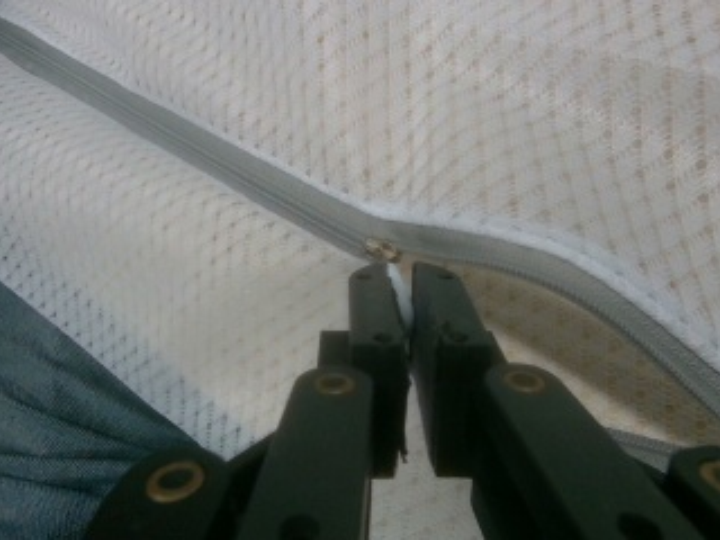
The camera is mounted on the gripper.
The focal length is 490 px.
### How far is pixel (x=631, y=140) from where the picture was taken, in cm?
13.7 cm

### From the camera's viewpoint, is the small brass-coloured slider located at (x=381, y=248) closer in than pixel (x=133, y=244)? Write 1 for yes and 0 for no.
1

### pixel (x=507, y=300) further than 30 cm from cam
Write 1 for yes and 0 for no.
0

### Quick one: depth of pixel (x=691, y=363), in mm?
108 mm

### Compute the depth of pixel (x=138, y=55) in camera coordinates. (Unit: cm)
20.1 cm

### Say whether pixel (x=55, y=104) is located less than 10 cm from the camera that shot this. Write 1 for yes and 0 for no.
0

